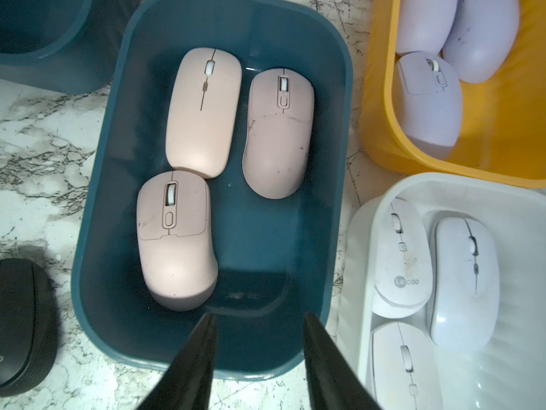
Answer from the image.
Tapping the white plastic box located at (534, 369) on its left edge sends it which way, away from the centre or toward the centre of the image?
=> away from the centre
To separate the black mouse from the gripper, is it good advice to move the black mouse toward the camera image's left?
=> yes
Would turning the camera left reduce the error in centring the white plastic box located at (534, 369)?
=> no
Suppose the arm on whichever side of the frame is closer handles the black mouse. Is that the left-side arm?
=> yes
